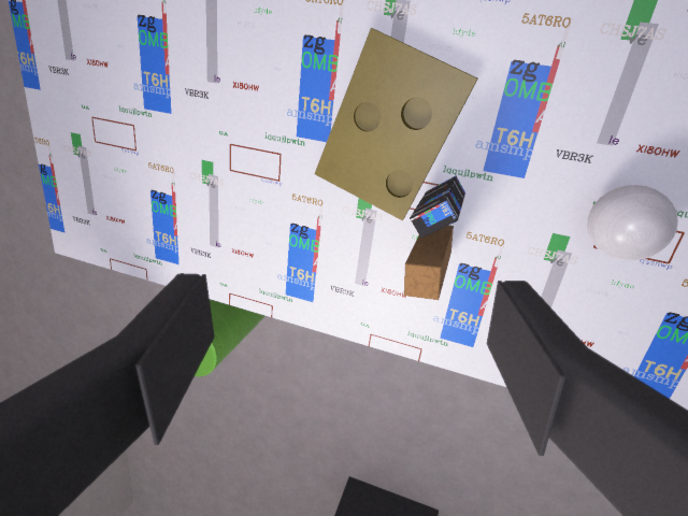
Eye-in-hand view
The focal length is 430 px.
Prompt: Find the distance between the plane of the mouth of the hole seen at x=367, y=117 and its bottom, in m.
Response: About 0.005 metres

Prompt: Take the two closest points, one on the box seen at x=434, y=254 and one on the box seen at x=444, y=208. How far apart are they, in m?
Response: About 0.016 metres

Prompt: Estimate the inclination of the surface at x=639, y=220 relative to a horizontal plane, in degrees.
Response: About 21°

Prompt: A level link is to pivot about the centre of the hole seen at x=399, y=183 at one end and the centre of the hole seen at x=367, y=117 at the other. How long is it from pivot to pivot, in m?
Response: About 0.068 metres

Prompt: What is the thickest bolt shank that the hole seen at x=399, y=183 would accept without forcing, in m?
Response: About 0.027 metres

